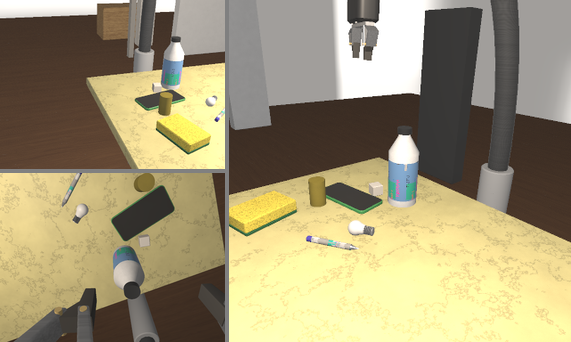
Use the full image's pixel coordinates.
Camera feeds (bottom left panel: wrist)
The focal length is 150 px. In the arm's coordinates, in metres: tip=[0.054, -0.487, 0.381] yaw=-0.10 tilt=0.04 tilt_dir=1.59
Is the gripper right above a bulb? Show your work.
Bulb: at (80, 212)
Where the gripper would land: (121, 223)
Gap right in the image ≈ -0.099 m
Gap up in the image ≈ 0.031 m
Image right, in the arm's axes = (cos(yaw), sin(yaw)) = (cos(-0.10), sin(-0.10)) = (0.995, -0.100)
Image up, in the arm's axes = (-sin(yaw), cos(yaw)) = (0.100, 0.995)
Move = gap right × image right + gap up × image up = -0.099 × (0.995, -0.100) + 0.031 × (0.100, 0.995) = (-0.095, 0.041) m
Goal = tip + move = (0.054, -0.487) + (-0.095, 0.041) = (-0.041, -0.446) m
Length of the move = √((-0.095)² + 0.041²) = 0.103 m
Lined up (within 0.02 m)? 0.103 ≥ 0.02, so no
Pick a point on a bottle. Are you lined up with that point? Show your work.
Bottle: at (128, 271)
Where the gripper would land: (121, 223)
Gap right in the image ≈ 0.002 m
Gap up in the image ≈ -0.071 m
Image right, in the arm's axes = (cos(yaw), sin(yaw)) = (cos(-0.10), sin(-0.10)) = (0.995, -0.100)
Image up, in the arm's axes = (-sin(yaw), cos(yaw)) = (0.100, 0.995)
Move = gap right × image right + gap up × image up = 0.002 × (0.995, -0.100) + (-0.071) × (0.100, 0.995) = (-0.005, -0.071) m
Goal = tip + move = (0.054, -0.487) + (-0.005, -0.071) = (0.049, -0.558) m
Length of the move = √((-0.005)² + (-0.071)²) = 0.071 m
Lined up (within 0.02 m)? 0.071 ≥ 0.02, so no
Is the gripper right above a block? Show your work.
Block: at (144, 240)
Where the gripper would land: (121, 223)
Gap right in the image ≈ 0.056 m
Gap up in the image ≈ -0.043 m
Image right, in the arm's axes = (cos(yaw), sin(yaw)) = (cos(-0.10), sin(-0.10)) = (0.995, -0.100)
Image up, in the arm's axes = (-sin(yaw), cos(yaw)) = (0.100, 0.995)
Move = gap right × image right + gap up × image up = 0.056 × (0.995, -0.100) + (-0.043) × (0.100, 0.995) = (0.051, -0.048) m
Goal = tip + move = (0.054, -0.487) + (0.051, -0.048) = (0.105, -0.535) m
Length of the move = √(0.051² + (-0.048)²) = 0.070 m
Lined up (within 0.02 m)? 0.070 ≥ 0.02, so no
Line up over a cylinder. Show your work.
Cylinder: at (144, 182)
Where the gripper would land: (121, 223)
Gap right in the image ≈ 0.044 m
Gap up in the image ≈ 0.089 m
Image right, in the arm's axes = (cos(yaw), sin(yaw)) = (cos(-0.10), sin(-0.10)) = (0.995, -0.100)
Image up, in the arm's axes = (-sin(yaw), cos(yaw)) = (0.100, 0.995)
Move = gap right × image right + gap up × image up = 0.044 × (0.995, -0.100) + 0.089 × (0.100, 0.995) = (0.053, 0.084) m
Goal = tip + move = (0.054, -0.487) + (0.053, 0.084) = (0.107, -0.403) m
Length of the move = √(0.053² + 0.084²) = 0.099 m
Lined up already (within 0.02 m)? 0.099 ≥ 0.02, so no
